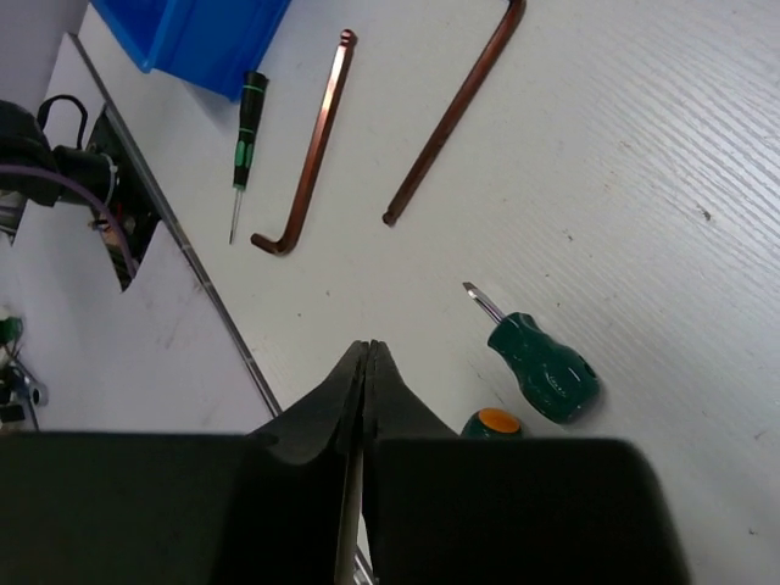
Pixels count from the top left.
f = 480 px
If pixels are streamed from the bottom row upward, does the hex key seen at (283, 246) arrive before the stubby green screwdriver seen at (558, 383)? No
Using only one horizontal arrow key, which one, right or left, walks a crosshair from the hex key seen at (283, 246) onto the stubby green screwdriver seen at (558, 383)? Right
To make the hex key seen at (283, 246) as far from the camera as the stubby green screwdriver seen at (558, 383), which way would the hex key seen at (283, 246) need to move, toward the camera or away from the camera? Toward the camera
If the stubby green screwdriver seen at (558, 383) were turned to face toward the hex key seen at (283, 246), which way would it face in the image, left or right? Left
